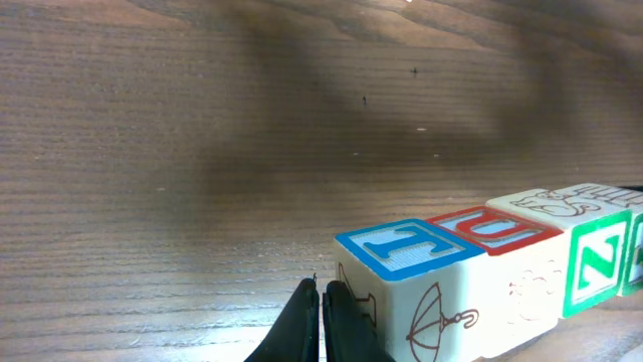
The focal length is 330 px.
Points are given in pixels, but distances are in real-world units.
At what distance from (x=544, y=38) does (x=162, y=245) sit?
27.0 cm

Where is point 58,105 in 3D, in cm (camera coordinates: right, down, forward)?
(-12.5, -3.6, 15.2)

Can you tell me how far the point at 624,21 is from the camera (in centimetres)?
23.9

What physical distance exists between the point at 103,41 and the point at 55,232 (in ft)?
0.308

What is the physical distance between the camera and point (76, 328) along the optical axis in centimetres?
14.6

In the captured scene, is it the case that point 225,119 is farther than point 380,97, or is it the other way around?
point 380,97

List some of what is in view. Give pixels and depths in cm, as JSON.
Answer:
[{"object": "blue-edged block", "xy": [408, 249], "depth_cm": 8.7}]

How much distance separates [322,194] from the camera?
17.6 centimetres

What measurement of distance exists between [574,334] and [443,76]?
0.599ft

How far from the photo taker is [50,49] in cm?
15.3

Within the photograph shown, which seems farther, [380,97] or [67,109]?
[380,97]

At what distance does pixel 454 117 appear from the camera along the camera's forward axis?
0.654 feet

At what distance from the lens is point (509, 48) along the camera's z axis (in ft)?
0.701

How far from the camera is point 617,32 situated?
237 millimetres

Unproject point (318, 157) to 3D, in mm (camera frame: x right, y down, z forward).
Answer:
(-3, -13, 178)

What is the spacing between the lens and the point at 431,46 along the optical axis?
0.657ft
